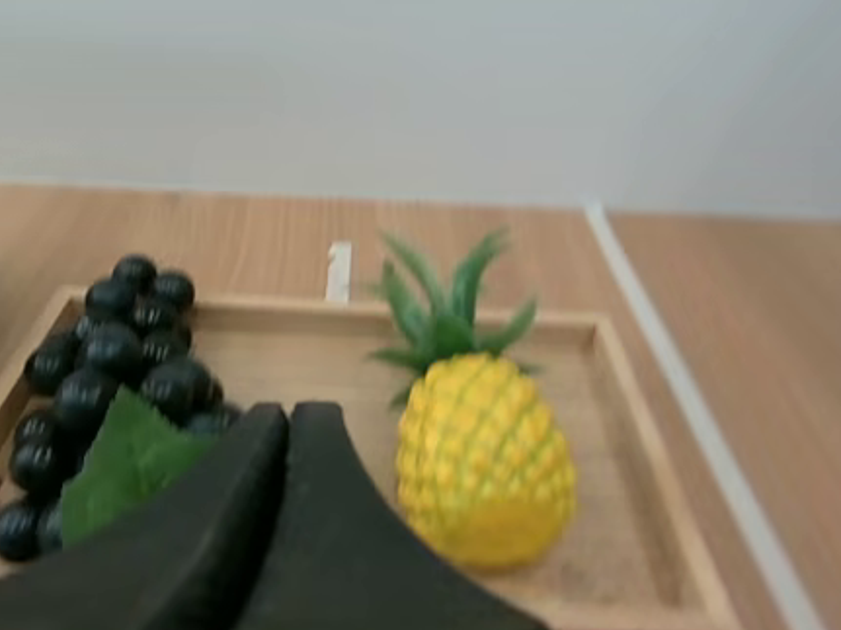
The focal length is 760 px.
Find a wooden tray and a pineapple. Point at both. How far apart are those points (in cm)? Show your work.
Wooden tray: pixel (629, 591), depth ≈ 24.9 cm
Pineapple: pixel (484, 471), depth ≈ 22.6 cm
Difference across the image ≈ 7.0 cm
Depth difference = 24.9 − 22.6 = 2.3 cm
Distance = √(difference across the image² + depth difference²) = √(7.0² + 2.3²) = 7.4 cm
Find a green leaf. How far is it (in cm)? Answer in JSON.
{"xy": [137, 455], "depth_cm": 22.4}
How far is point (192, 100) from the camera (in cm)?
46.5
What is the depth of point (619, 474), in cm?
29.3
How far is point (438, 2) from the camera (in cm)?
43.4
